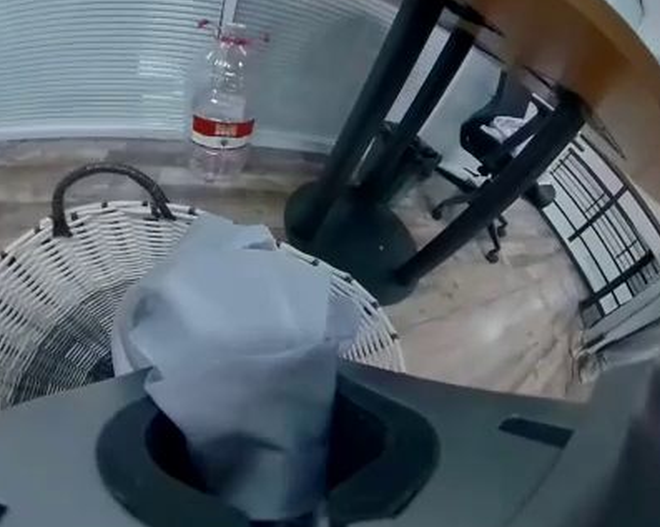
**Checking: how far is the surface at x=491, y=258 from my camera right now (cm)?**
130.3 centimeters.

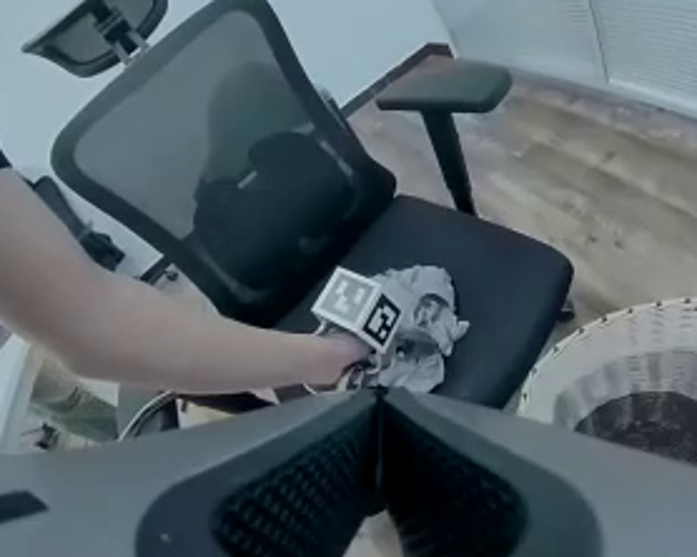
**Checking: how far is the surface at x=658, y=28 from my camera right now (cm)?**
79.1 centimeters.

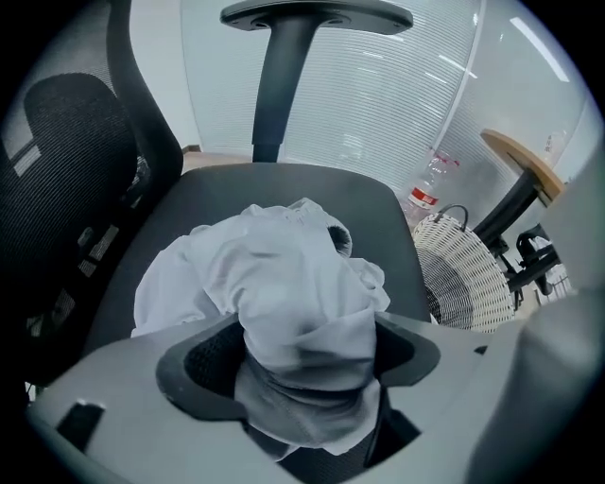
**Checking: how far is the surface at x=280, y=143 from my camera right now (cm)?**
22.5 centimeters.

